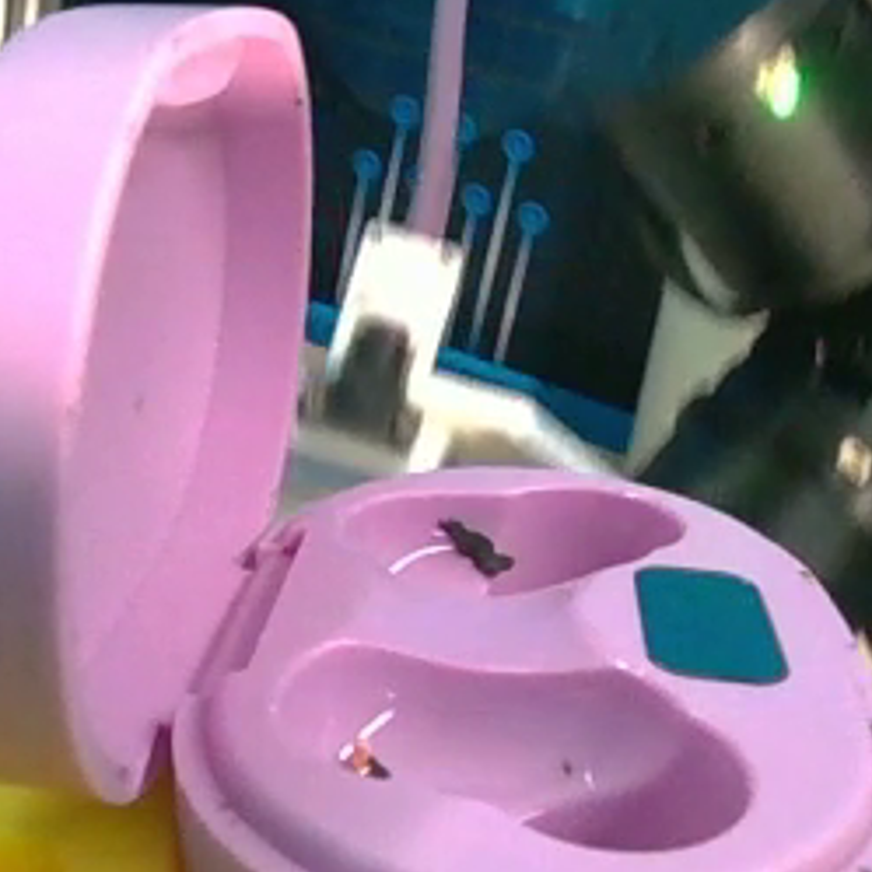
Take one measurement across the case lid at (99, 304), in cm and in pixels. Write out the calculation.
Actual size ~ 3.7 cm
Edge pixels: (48, 786), (131, 10)
Size in pixels = sqrt((131 - 48)**2 + (786 - 10)**2) = 780 px
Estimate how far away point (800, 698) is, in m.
0.074
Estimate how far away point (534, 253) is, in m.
0.813
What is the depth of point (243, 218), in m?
0.095
